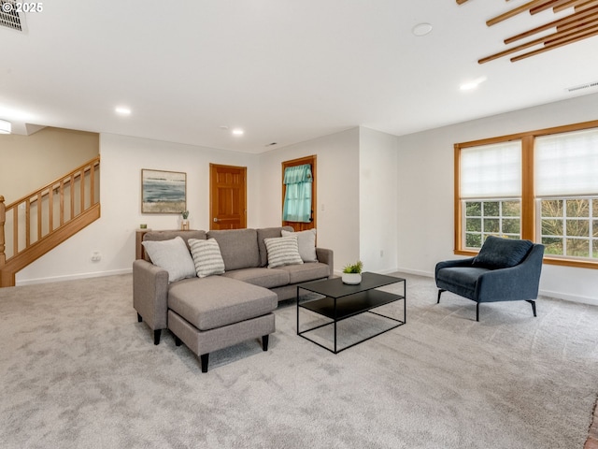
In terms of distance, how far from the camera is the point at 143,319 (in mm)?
2932

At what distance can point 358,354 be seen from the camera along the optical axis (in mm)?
2385

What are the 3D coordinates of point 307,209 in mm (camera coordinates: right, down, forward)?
(172, -298, 5918)

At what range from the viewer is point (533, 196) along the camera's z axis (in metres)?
4.17

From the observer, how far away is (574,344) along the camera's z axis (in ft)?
8.47

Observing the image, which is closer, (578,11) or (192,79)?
(578,11)

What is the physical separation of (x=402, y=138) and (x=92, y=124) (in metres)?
5.25

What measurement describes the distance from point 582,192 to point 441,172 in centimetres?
180

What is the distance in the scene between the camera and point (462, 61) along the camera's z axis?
2.88 m

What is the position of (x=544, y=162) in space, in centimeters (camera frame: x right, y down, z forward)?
(329, -83, 411)

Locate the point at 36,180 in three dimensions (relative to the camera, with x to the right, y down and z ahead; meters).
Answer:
(-4.69, -0.79, 5.48)

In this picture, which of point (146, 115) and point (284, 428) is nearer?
point (284, 428)

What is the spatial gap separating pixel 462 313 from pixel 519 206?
207cm

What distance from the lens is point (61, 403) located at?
179cm

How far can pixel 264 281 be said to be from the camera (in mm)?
3258

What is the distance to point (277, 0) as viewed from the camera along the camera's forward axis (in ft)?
6.73

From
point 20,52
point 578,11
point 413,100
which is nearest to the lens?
point 578,11

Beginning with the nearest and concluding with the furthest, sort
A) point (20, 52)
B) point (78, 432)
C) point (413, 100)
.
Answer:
point (78, 432) < point (20, 52) < point (413, 100)

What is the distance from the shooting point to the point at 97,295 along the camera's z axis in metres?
4.10

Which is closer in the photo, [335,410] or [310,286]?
[335,410]

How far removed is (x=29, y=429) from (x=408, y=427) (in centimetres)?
195

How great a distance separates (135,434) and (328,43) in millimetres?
2976

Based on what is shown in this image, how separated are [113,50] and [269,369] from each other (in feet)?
9.66
